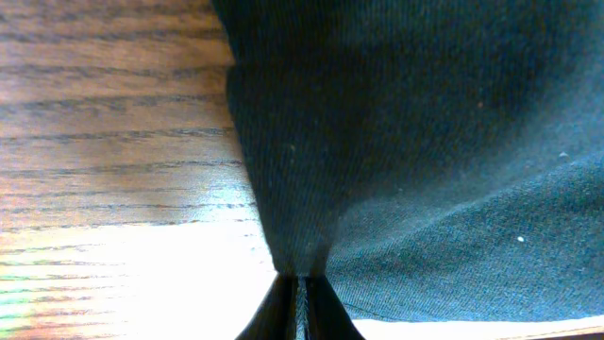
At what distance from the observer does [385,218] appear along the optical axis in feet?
0.25

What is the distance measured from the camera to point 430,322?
0.407 ft

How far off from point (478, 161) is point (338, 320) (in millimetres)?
45

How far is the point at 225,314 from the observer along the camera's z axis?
10.6cm

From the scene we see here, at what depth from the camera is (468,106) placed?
6.0 cm

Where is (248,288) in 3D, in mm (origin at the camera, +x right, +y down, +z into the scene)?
(-18, 38, 98)

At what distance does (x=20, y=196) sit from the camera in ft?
0.21

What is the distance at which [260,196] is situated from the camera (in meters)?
0.07

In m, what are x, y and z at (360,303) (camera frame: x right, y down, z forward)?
(0.020, 0.045, 0.104)

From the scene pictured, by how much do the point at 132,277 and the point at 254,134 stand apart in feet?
0.19

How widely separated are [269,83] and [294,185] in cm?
2.3

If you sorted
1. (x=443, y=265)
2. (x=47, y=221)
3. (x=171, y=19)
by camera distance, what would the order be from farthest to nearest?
(x=443, y=265) → (x=47, y=221) → (x=171, y=19)

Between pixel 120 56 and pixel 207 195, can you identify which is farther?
pixel 207 195

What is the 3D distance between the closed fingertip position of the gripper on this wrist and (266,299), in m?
0.03

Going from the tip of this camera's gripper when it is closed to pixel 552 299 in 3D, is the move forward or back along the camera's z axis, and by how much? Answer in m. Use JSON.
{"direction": "forward", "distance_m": 0.018}

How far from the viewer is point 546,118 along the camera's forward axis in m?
0.06

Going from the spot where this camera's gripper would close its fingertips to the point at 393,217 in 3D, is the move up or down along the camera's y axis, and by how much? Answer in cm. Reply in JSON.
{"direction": "up", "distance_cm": 2.2}

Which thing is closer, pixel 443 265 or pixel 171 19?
pixel 171 19

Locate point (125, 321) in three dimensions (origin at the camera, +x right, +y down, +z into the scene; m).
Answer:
(-0.059, 0.050, 0.100)

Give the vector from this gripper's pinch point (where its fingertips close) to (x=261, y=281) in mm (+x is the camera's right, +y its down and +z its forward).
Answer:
(-12, 1, 1)

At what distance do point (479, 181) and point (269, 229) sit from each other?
0.05m

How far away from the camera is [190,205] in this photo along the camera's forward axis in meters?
0.07

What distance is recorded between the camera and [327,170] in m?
0.07

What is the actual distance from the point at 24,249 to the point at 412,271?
0.10 m

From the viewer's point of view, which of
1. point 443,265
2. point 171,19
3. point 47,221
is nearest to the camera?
point 171,19
